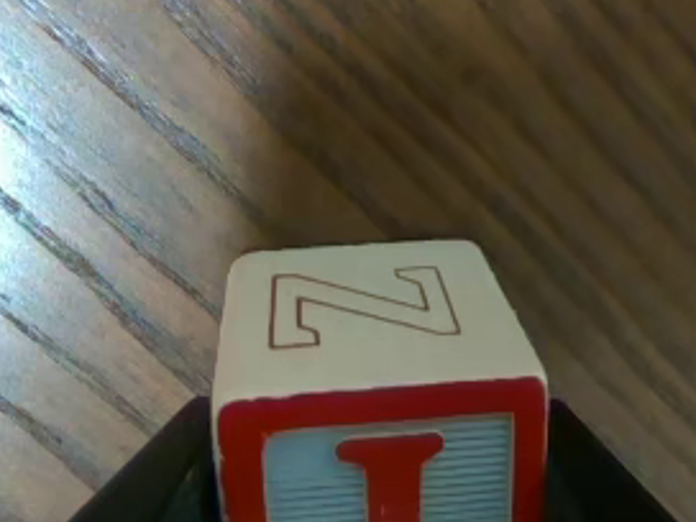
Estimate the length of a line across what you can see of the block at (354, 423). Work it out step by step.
Real size ≈ 3.0 cm
Edges: (213, 423), (546, 423)
Size in the image = 546 - 213 = 333 px
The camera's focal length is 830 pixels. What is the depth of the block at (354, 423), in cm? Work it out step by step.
Distance = focal length × real size / size in the image = 830 × 3.0 / 333 = 7.5 cm
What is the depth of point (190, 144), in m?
0.095
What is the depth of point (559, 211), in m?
0.103
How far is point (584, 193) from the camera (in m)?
0.103
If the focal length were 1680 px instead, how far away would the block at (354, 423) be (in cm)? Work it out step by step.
Distance = focal length × real size / size in the image = 1680 × 3.0 / 333 = 15.1 cm
